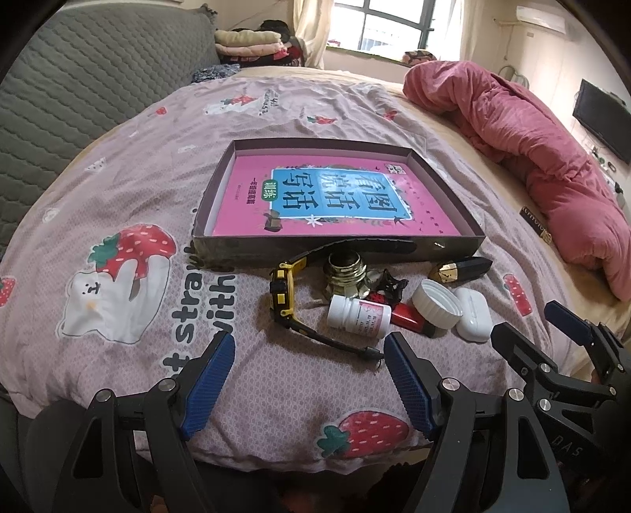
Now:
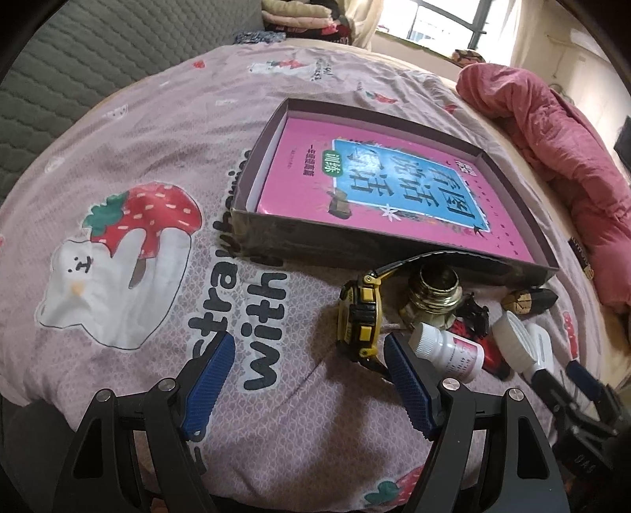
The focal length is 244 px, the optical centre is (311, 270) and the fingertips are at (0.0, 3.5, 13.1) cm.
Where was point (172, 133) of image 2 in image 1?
[146, 182]
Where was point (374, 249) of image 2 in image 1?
[299, 249]
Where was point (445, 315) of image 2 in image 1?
[356, 287]
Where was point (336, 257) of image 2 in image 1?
[271, 260]
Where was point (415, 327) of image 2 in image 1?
[331, 299]
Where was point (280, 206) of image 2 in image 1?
[229, 229]
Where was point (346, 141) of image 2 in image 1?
[283, 169]
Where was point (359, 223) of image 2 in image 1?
[287, 233]
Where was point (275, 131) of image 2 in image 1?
[225, 171]
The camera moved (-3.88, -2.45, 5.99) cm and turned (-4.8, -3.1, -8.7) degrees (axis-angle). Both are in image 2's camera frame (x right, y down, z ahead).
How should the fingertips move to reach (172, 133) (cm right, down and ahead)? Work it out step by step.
Same point in image 1: (146, 182)
Lens distortion: too large to triangulate
Estimated depth ~ 21.8 cm
Right of the camera ~ -16.3 cm
Down from the camera ~ -16.1 cm
Offset = (right, down, depth) - fingertips = (-16.3, -16.1, 21.8) - (0.0, 3.5, 13.1) = (-16.3, -19.6, 8.7) cm
Between the fingers? no
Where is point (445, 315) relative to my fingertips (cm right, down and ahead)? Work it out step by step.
Same point in image 1: (356, 287)
Lens distortion: too large to triangulate
Estimated depth ~ 13.8 cm
Right of the camera ~ 8.6 cm
Down from the camera ~ 2.9 cm
Offset = (right, down, depth) - fingertips = (8.6, 2.9, 13.8) - (0.0, 3.5, 13.1) = (8.6, -0.6, 0.7) cm
Between the fingers? no
